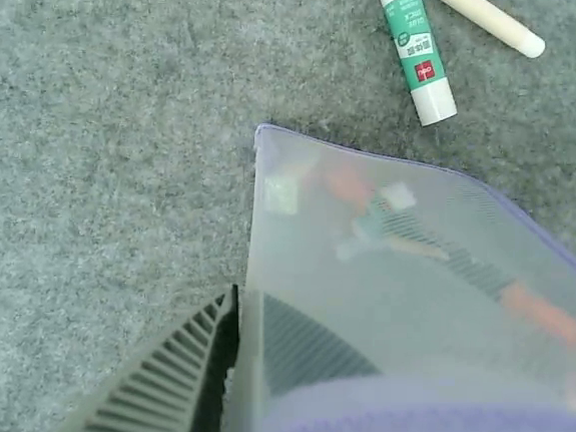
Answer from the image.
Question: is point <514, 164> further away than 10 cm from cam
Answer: yes

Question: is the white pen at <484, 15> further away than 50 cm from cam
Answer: no

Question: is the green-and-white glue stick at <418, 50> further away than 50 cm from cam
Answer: no

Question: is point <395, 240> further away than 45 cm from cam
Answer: no

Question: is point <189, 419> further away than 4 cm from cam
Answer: yes

